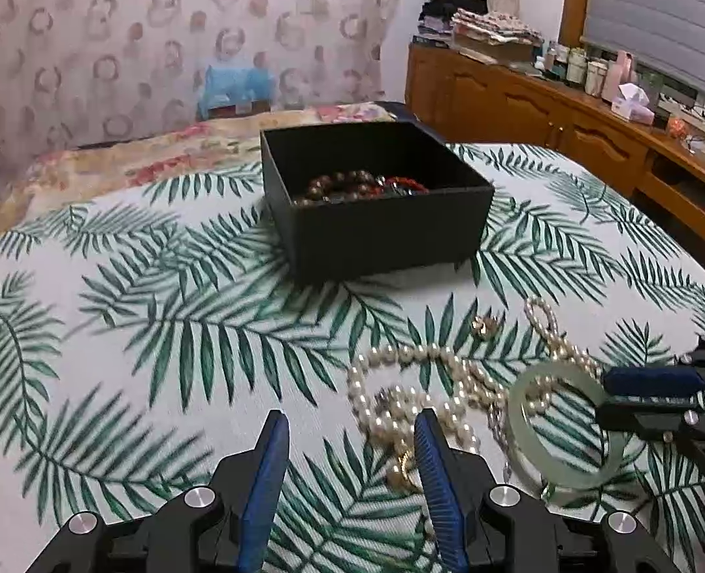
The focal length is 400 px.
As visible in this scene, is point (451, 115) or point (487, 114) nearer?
point (487, 114)

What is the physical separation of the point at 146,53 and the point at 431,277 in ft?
6.604

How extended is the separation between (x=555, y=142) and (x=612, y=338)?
1.390 meters

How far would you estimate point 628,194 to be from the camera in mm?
1083

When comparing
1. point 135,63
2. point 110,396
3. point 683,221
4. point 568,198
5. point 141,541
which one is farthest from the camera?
point 135,63

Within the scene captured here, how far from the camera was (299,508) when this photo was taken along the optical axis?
0.142 metres

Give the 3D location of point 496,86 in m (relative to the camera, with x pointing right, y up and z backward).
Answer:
(0.626, 0.892, -1.537)

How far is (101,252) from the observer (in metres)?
0.260

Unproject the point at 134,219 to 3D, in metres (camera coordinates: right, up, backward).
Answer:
(-0.179, 0.058, -0.294)

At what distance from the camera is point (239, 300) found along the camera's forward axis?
230 mm

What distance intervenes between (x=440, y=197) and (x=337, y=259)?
2.74 inches

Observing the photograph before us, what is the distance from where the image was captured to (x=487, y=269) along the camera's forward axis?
0.266 metres

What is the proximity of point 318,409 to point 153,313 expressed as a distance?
0.117 metres

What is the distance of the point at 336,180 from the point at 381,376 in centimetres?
16.8

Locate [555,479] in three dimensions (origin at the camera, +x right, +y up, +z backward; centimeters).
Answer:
(9.2, -8.5, -14.9)

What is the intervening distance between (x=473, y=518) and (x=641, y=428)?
4.97 inches

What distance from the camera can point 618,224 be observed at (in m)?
0.342

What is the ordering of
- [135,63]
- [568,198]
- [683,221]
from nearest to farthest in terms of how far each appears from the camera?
[568,198] < [683,221] < [135,63]

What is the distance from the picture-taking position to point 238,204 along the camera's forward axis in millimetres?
311

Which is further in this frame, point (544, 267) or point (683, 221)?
point (683, 221)

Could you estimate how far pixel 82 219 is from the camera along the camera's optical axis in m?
0.297

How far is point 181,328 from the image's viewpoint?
0.688ft

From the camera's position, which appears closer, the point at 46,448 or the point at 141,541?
the point at 141,541
